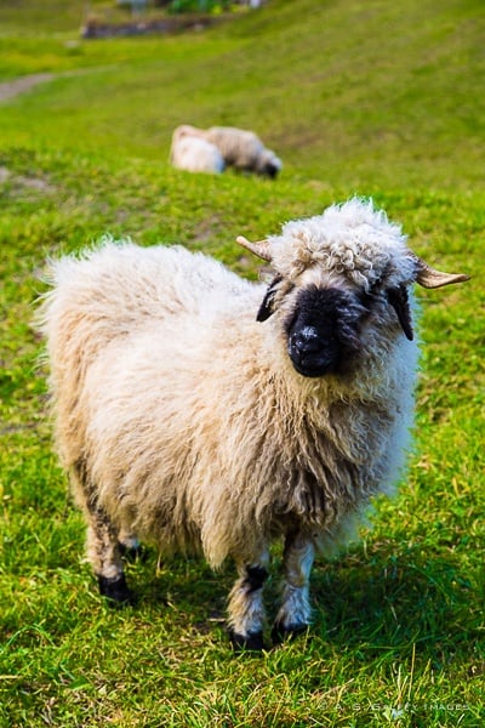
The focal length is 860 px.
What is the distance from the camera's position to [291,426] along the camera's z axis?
10.6 feet

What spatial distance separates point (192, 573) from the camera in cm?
406

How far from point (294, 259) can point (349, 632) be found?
5.17 ft

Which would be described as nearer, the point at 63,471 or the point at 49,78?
the point at 63,471

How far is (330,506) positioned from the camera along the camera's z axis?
10.6ft

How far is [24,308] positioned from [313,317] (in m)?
3.93

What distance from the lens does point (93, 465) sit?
3734mm

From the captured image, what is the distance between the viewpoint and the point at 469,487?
4.36 metres

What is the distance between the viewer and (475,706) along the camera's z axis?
296cm

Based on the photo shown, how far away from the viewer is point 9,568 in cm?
397

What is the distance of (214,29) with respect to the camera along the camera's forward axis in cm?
4403

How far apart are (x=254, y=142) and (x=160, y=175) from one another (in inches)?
305

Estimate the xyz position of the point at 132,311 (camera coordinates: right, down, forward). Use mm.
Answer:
(-486, -234, 3799)

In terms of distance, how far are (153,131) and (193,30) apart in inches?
1031

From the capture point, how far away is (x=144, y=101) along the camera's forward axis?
27.3 m

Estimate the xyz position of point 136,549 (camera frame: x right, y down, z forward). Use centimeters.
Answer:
(-52, 91, 422)

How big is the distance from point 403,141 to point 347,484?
1762 centimetres

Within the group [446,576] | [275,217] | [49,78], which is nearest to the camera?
[446,576]

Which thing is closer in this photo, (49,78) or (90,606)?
(90,606)

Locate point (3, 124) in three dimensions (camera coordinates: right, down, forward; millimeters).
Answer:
(-6035, -6035, 21609)

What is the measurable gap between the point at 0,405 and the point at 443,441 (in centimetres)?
274

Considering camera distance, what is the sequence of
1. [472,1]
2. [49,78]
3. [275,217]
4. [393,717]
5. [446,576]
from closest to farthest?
[393,717], [446,576], [275,217], [472,1], [49,78]

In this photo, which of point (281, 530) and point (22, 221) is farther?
point (22, 221)
